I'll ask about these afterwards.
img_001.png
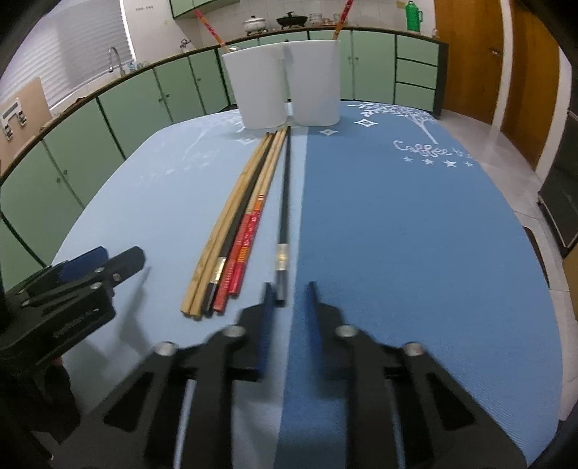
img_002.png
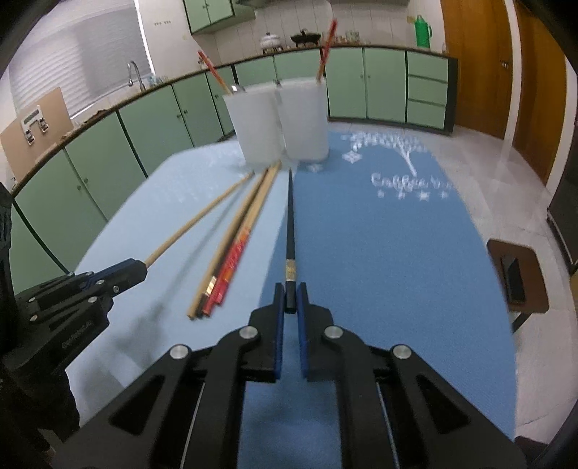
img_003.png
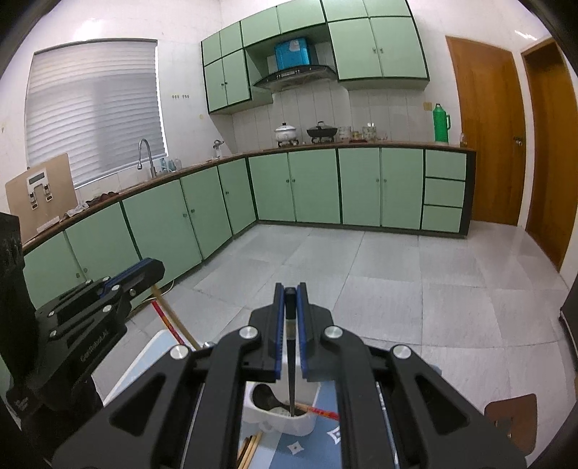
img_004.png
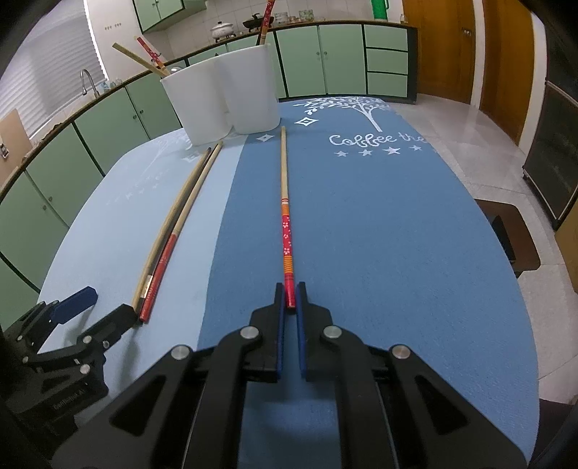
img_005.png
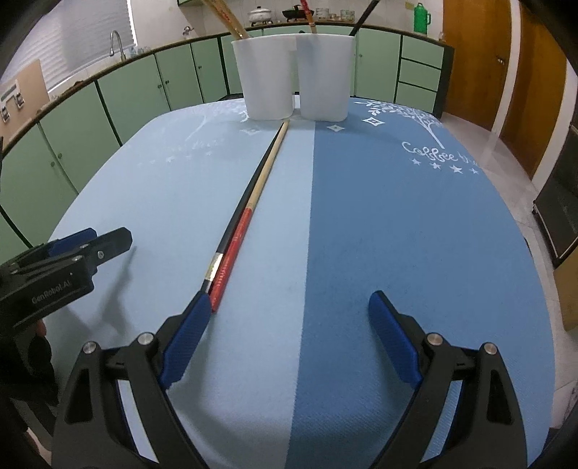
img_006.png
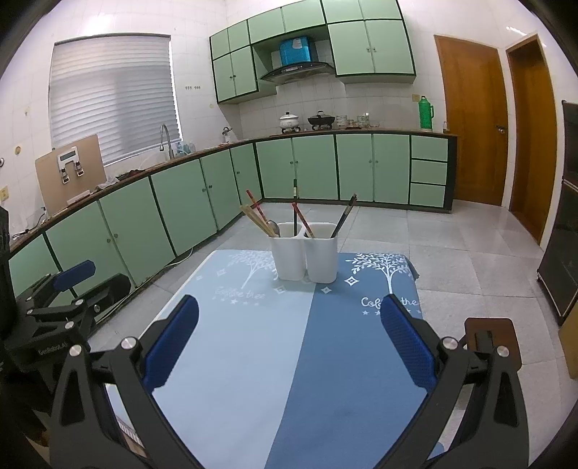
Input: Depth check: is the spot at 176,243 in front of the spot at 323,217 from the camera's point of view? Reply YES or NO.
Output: YES
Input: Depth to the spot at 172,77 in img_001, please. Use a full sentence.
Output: The range from the camera to the spot at 172,77 in img_001 is 1206 millimetres.
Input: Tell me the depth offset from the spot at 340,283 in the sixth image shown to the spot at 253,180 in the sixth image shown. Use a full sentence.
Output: The depth gap between the spot at 340,283 in the sixth image shown and the farther spot at 253,180 in the sixth image shown is 1961 millimetres.
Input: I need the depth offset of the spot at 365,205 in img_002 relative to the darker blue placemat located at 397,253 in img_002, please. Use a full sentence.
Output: Subtracting the depth of the darker blue placemat located at 397,253 in img_002 from that of the spot at 365,205 in img_002 gives 51 millimetres.
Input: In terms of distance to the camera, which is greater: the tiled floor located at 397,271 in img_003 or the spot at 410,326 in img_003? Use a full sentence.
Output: Of the tiled floor located at 397,271 in img_003 and the spot at 410,326 in img_003, the one farther from the camera is the tiled floor located at 397,271 in img_003.
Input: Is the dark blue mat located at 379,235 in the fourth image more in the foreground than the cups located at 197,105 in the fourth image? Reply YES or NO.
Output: YES
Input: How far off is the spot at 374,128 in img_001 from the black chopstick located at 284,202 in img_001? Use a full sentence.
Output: As the crow flies, the black chopstick located at 284,202 in img_001 to the spot at 374,128 in img_001 is 185 millimetres.
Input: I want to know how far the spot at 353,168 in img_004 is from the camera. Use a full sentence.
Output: The photo places the spot at 353,168 in img_004 at a depth of 195 millimetres.
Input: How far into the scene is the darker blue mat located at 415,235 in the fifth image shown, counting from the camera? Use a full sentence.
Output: The estimated depth of the darker blue mat located at 415,235 in the fifth image shown from the camera is 143 millimetres.
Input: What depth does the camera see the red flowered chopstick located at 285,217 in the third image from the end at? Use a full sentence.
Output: Seen from the camera, the red flowered chopstick located at 285,217 in the third image from the end lies at a depth of 165 millimetres.
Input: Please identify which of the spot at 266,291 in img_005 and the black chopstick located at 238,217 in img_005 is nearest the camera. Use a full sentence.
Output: Between the spot at 266,291 in img_005 and the black chopstick located at 238,217 in img_005, the one that comes first in depth is the spot at 266,291 in img_005.
